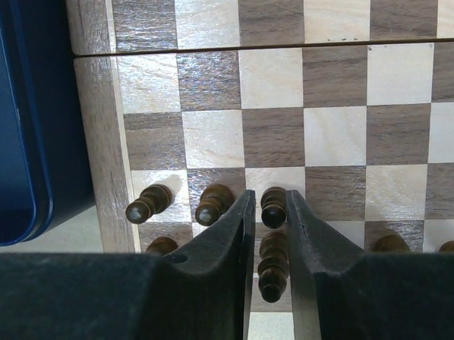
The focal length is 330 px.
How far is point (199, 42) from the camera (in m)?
0.158
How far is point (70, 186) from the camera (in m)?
0.161
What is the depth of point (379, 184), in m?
0.167
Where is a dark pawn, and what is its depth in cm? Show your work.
Location: (152, 203)
Edge pixels: (140, 196), (157, 213)
Apparent span = √((157 - 140)² + (213 - 196)²) = 24 px
Actual span ≈ 1.2 cm
Depth = focal length · actual span / apparent span = 330 · 1.2 / 24 = 16.5 cm
